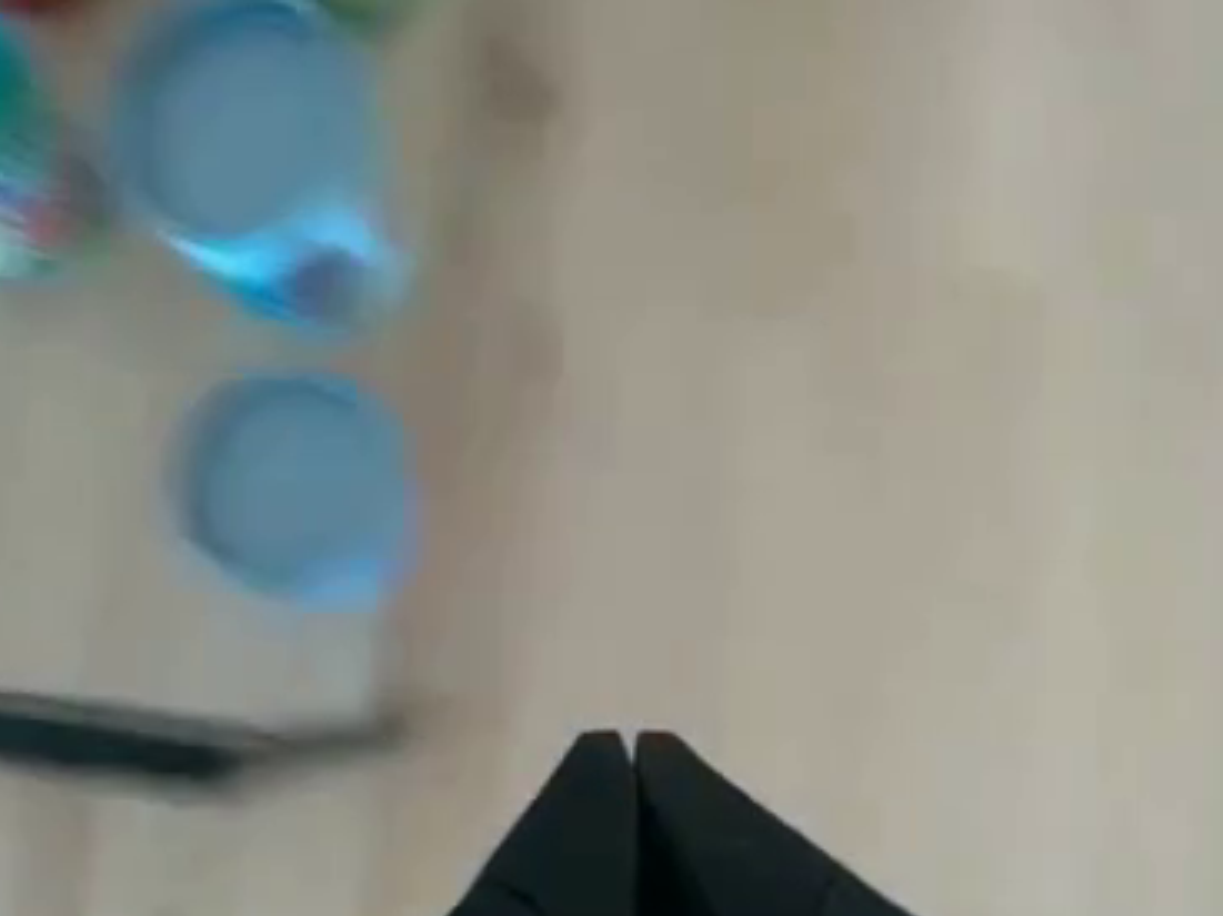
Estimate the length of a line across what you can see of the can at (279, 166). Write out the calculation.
Real span ≈ 6.2 cm
Edge pixels: (122, 194), (378, 149)
Apparent span = √((378 - 122)² + (194 - 149)²) = 260 px
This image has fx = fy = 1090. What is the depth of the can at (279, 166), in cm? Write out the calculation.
Depth = focal length · real span / apparent span = 1090 · 6.2 / 260 = 26.0 cm
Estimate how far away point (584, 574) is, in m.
0.36
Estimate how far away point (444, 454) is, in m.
0.37
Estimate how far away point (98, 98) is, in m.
0.34
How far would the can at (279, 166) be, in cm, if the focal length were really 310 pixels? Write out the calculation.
Depth = focal length · real span / apparent span = 310 · 6.2 / 260 = 7.4 cm
